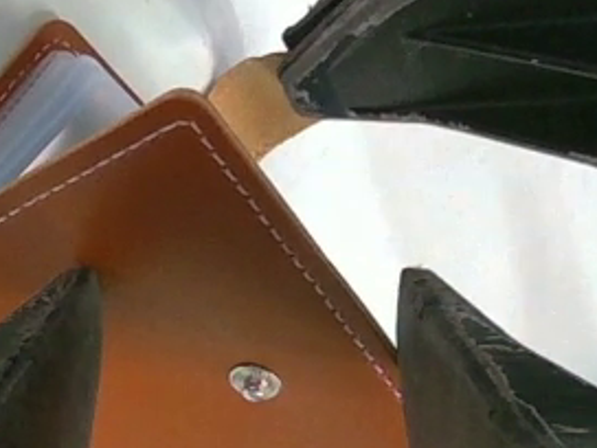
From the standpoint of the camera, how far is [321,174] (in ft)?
0.807

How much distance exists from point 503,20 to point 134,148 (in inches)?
2.66

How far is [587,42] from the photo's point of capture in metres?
0.152

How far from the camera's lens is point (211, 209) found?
0.441 feet

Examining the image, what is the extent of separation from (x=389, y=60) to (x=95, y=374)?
0.078 metres

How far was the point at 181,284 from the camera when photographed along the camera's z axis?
14.4 cm

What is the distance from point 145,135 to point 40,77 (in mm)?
67

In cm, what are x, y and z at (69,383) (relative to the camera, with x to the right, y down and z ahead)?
(-2.9, 2.0, 12.1)

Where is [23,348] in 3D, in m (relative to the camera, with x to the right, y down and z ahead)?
(-0.032, 0.014, 0.107)

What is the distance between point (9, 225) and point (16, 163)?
46mm

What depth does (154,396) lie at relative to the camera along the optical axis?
0.536ft

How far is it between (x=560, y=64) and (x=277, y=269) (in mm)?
57

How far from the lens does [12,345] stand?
10.7 centimetres

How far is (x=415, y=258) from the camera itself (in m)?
0.277

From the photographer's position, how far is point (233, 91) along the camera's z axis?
8.07 inches

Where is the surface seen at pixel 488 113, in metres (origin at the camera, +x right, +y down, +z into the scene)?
(0.035, -0.021, 0.177)

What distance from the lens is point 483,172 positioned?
0.297m
